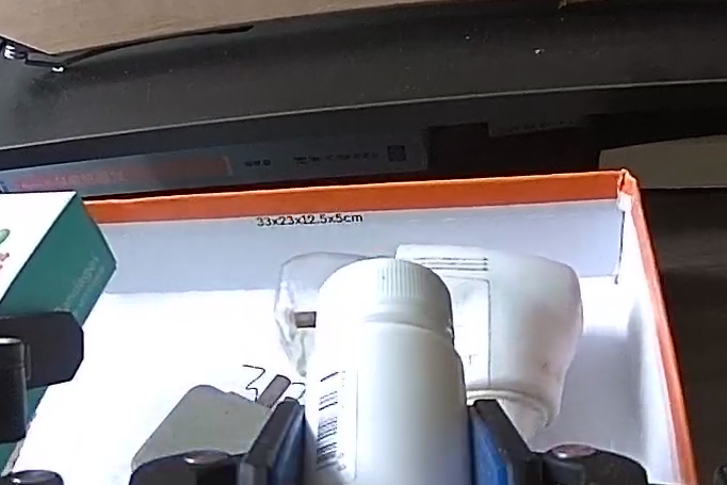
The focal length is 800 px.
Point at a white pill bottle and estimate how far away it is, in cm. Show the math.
Pixel: (385, 385)
Edge pixels: (306, 410), (467, 410)
Size in pixels = 467 - 306 = 161 px
True size: about 2.7 cm
Depth = focal length * true size / size in pixels = 800 * 2.7 / 161 = 13.4 cm
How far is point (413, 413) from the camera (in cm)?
12.7
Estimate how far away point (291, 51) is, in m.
0.304
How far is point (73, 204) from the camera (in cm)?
20.5
